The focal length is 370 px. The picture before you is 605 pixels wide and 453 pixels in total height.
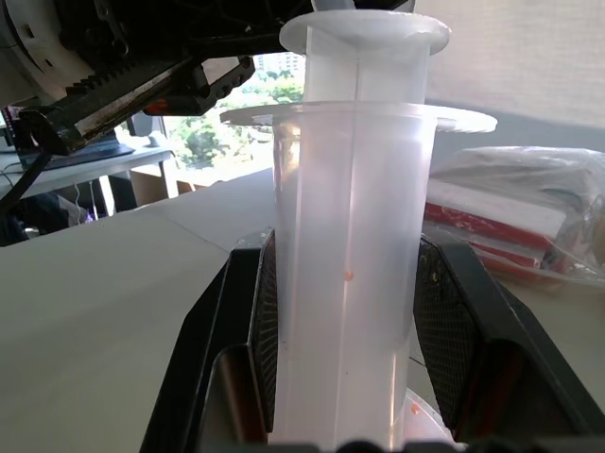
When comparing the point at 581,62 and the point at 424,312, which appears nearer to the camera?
the point at 424,312

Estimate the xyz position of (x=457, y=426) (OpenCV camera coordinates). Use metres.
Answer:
(0.029, 0.036, 0.067)

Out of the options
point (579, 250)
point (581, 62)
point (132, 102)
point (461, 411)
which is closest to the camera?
point (461, 411)

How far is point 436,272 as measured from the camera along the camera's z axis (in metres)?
0.077

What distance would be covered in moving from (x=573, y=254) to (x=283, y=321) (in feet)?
1.174

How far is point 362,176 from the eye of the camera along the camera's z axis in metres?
0.078

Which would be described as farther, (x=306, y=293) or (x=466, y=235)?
(x=466, y=235)

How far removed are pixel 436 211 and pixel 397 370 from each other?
32.7 centimetres

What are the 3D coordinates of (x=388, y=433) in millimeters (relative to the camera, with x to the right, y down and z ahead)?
(23, 52, 94)

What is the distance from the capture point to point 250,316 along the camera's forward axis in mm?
64

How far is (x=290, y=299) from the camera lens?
88mm

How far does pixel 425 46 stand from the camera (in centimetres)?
7.8

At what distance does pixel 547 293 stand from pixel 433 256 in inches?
13.37

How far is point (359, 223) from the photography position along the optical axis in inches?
3.14

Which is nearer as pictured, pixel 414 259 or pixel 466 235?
pixel 414 259

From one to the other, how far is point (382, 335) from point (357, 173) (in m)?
0.038

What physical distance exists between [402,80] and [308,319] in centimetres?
5.7

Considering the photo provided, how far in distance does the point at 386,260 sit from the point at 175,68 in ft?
0.264

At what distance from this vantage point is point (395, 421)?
0.095 metres

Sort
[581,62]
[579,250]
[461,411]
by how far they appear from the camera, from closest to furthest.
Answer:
[461,411] < [579,250] < [581,62]

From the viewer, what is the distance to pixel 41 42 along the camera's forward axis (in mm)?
120

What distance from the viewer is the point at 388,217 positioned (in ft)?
0.262

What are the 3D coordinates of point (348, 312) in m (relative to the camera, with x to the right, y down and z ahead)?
(0.011, 0.020, 0.085)
